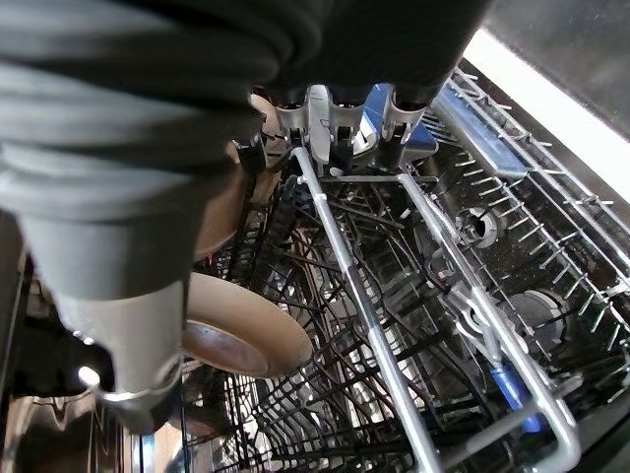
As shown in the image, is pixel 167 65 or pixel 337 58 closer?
pixel 167 65

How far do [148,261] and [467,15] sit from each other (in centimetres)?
8.0

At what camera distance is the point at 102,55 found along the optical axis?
40 millimetres

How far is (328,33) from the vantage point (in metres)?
0.06

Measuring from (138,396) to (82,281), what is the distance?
0.04m

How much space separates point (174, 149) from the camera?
5.1 centimetres

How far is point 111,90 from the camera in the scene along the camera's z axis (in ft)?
0.14

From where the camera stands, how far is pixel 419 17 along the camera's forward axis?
0.06m

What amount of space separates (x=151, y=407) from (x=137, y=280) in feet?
0.15

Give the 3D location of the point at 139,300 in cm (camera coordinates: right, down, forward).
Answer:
(-3.4, 1.0, 6.6)

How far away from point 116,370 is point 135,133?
5.9cm

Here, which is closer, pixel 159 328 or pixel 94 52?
pixel 94 52

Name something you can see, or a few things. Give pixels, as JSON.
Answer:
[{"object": "silver rail", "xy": [369, 325]}, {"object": "beige plate", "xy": [236, 335]}]

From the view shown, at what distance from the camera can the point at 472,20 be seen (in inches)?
2.52

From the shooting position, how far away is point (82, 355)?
7.5 cm

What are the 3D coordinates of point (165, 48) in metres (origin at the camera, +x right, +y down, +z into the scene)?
(-0.018, -0.027, 0.042)

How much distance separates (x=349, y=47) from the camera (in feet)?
0.21
